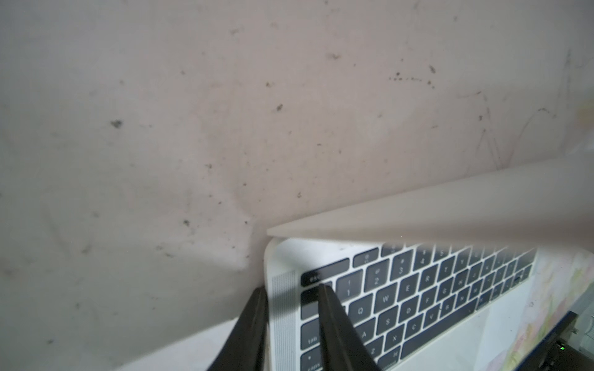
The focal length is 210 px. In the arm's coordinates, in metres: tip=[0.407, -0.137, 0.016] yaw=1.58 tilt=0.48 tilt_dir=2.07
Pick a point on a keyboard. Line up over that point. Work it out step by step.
Keyboard: pixel (407, 291)
Going straight down, the gripper lands at: (293, 298)
Gap right in the picture ≈ 0.079 m
Gap up in the picture ≈ -0.024 m (measured parallel to the ground, though from here the point appears above the landing spot)
Picture right, in the arm's axes = (cos(yaw), sin(yaw)) = (cos(1.58), sin(1.58)) = (-0.009, 1.000)
Picture up, in the arm's axes = (-sin(yaw), cos(yaw)) = (-1.000, -0.009)
Move = gap right × picture right + gap up × picture up = 0.079 × (-0.009, 1.000) + (-0.024) × (-1.000, -0.009) = (0.023, 0.079) m
Target = tip + move = (0.407, -0.137) + (0.023, 0.079) = (0.430, -0.058) m
Distance to move = √(0.023² + 0.079²) = 0.082 m
Already lined up (within 0.02 m)? 0.082 ≥ 0.02, so no
